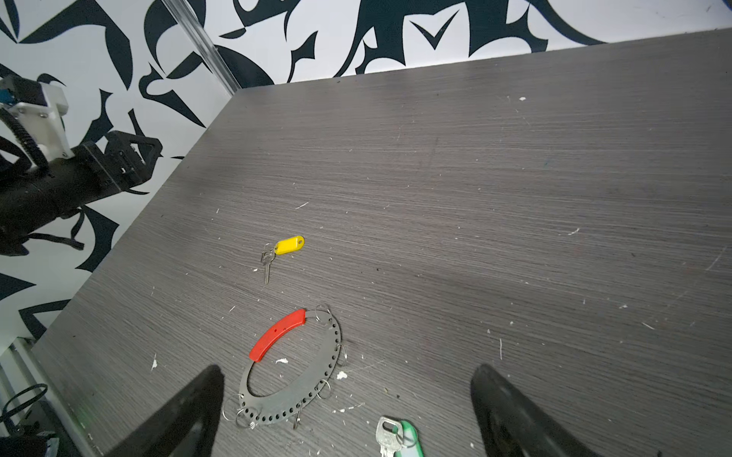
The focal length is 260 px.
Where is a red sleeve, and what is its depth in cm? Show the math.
Position in the image: (278, 334)
Edge pixels: (249, 357), (305, 310)
Span in pixels = √((305 − 249)² + (357 − 310)²) = 73 px
True span ≈ 8.4 cm
Distance = focal length × true span / span in pixels = 260 × 8.4 / 73 = 29.9 cm
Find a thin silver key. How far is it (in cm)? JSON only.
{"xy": [267, 265], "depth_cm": 37.5}
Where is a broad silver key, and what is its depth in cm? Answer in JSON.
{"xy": [387, 433], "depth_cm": 22.8}
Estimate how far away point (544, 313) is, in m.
0.233
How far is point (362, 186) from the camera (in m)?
0.392
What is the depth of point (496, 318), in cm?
24.4
